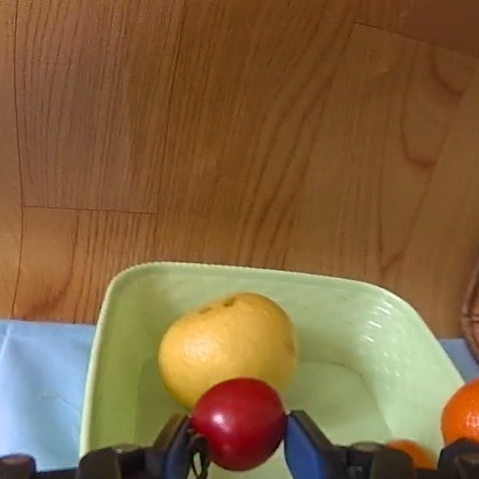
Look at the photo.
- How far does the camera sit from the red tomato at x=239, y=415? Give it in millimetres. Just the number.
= 142
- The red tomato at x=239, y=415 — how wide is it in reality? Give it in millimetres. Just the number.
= 25
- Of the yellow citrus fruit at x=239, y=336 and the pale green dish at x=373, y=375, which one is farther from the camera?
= pale green dish
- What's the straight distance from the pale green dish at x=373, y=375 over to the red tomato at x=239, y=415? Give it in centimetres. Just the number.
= 17.1
